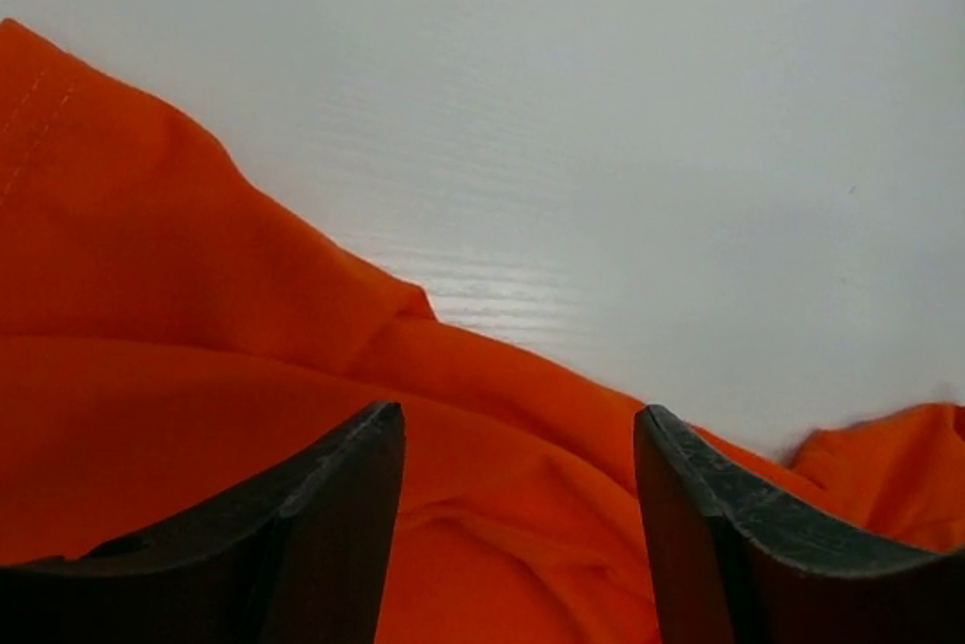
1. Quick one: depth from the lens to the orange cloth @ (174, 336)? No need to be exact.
Depth: 177 mm.
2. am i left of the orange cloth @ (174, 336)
no
